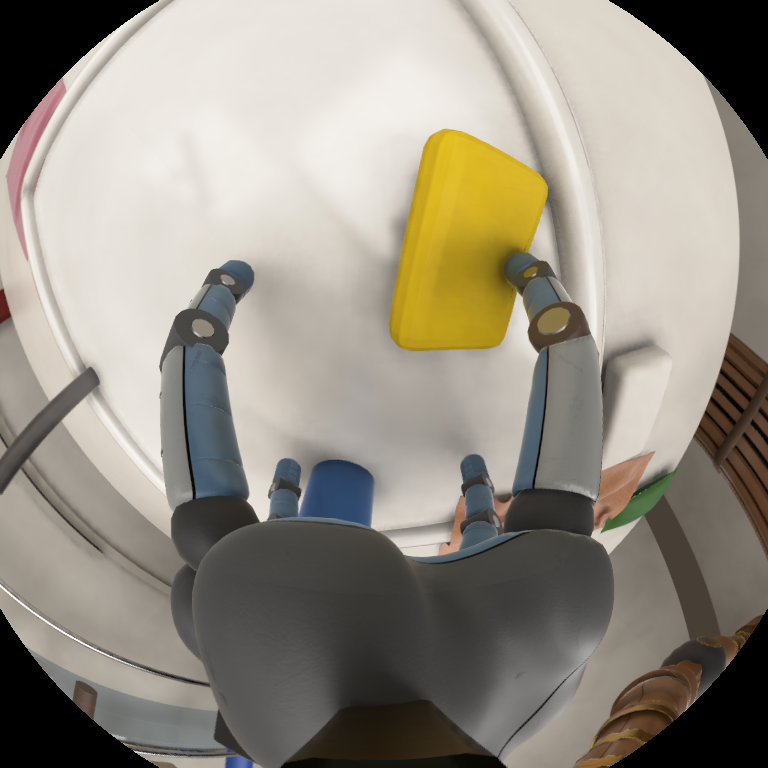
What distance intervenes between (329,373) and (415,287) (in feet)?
0.345

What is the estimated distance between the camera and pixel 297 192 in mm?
130

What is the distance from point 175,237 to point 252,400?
0.156 metres

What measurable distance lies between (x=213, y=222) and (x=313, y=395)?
0.157 m

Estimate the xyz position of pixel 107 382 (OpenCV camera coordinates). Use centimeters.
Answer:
(-37.2, -0.2, 22.2)

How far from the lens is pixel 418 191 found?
0.097 metres

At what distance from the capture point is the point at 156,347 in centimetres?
19.3

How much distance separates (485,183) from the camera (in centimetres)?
9.1

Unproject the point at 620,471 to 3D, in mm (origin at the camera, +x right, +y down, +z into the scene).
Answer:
(355, 131, 276)

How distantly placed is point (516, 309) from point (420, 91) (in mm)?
160

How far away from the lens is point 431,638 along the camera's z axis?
2.4 cm

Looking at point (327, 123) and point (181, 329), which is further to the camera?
point (327, 123)

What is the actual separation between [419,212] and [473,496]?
0.176 metres

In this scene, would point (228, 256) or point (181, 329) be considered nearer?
point (181, 329)

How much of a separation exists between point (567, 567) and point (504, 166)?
145mm

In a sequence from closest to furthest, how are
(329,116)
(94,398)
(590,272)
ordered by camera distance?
(329,116)
(590,272)
(94,398)

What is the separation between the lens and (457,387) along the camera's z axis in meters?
0.201

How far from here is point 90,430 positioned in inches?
12.29

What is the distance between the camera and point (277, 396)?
0.215 meters

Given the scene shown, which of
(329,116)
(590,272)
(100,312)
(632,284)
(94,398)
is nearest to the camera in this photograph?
(329,116)

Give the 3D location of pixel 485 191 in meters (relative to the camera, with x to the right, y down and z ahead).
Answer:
(0.046, -0.087, 0.094)

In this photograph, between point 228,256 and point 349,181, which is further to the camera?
point 228,256

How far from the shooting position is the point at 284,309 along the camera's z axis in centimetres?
17.3
